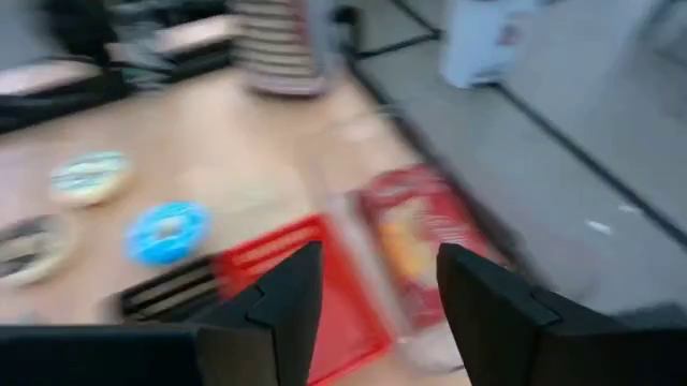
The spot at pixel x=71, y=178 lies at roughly 449 mm from the camera.
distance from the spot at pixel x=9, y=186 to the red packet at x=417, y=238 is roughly 565 mm
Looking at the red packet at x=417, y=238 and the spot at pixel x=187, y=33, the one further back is the spot at pixel x=187, y=33.
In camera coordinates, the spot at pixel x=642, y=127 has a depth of 1638 mm.
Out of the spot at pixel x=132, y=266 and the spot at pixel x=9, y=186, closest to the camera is the spot at pixel x=132, y=266.
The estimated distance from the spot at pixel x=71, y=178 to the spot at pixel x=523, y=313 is 551 mm.
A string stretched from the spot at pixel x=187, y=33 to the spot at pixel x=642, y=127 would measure 1980 mm.
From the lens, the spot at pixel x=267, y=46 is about 508 mm away.
